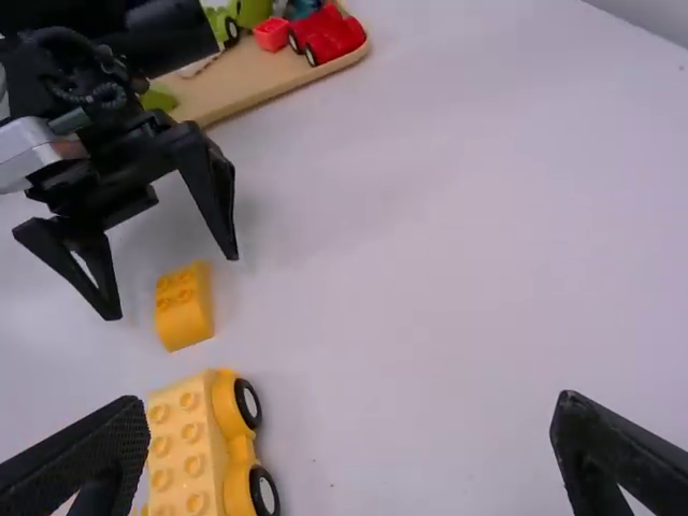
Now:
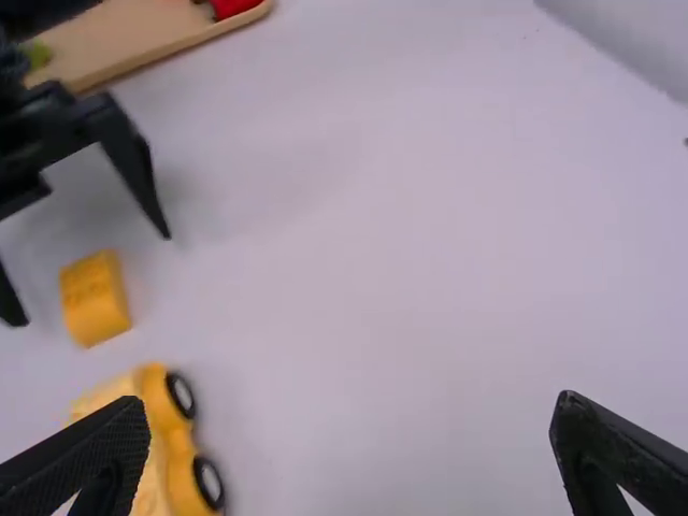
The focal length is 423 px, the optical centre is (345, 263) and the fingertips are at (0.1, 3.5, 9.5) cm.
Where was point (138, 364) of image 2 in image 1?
[210, 370]
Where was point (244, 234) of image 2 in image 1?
[320, 254]
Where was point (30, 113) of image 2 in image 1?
[131, 138]
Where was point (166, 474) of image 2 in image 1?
[223, 479]
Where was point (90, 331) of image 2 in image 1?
[175, 335]
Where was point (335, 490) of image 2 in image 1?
out of view
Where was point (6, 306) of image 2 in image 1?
[105, 301]
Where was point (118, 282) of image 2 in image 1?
[206, 291]
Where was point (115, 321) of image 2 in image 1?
[198, 328]
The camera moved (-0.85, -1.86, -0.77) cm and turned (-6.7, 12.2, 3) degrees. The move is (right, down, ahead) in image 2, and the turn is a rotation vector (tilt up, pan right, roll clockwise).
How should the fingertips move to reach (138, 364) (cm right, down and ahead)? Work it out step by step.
Same point in image 1: (210, 370)
Lens distortion: small
Corrected for the turn = (210, 370) rotated by (6.7, -12.2, -3) degrees = (112, 336)
Shift in y = 336 - 364 = -28 px
Pixels from centre = 336 - 263 = 73 px
Depth = (focal length * move down - pixels from centre * move ahead) / shift = (423 * (-1.86) - 73 * (-0.77)) / (-28) = (-786.78 - (-56.21)) / (-28) = -730.57 / (-28) = 26.1 cm
Right of the camera ~ -12.9 cm
Down from the camera ~ 6.4 cm
From the fingertips = (right, down, depth) - fingertips = (-12.9, 6.4, 26.1) - (0.1, 3.5, 9.5) = (-13.0, 2.9, 16.6) cm
Between the fingers? no
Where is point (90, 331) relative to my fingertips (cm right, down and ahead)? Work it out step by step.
Same point in image 1: (175, 335)
Lens distortion: small
Corrected for the turn = (175, 335) rotated by (6.7, -12.2, -3) degrees = (66, 302)
Shift in y = 302 - 331 = -29 px
Pixels from centre = 302 - 263 = 39 px
Depth = (focal length * move down - pixels from centre * move ahead) / shift = (423 * (-1.86) - 39 * (-0.77)) / (-29) = (-786.78 - (-30.03)) / (-29) = -756.75 / (-29) = 26.1 cm
Right of the camera ~ -15.9 cm
Down from the camera ~ 4.3 cm
From the fingertips = (right, down, depth) - fingertips = (-15.9, 4.3, 26.1) - (0.1, 3.5, 9.5) = (-16.0, 0.8, 16.6) cm
Between the fingers? no
